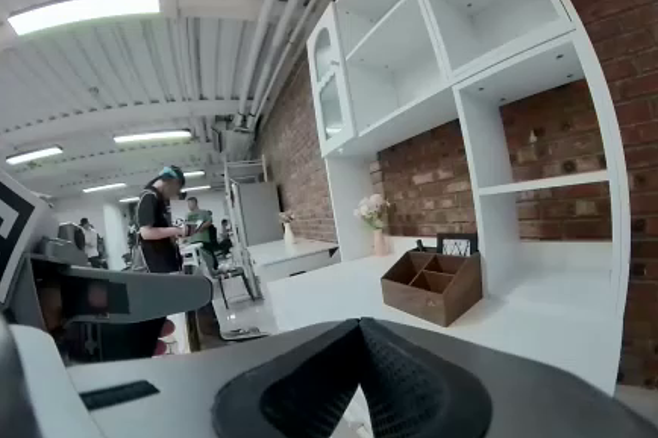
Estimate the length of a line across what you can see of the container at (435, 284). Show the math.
True size: about 23.4 cm
Edge pixels: (382, 288), (481, 288)
Size in pixels = 481 - 382 = 99 px
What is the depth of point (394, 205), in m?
1.18
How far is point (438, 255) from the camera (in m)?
0.54
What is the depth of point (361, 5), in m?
0.82
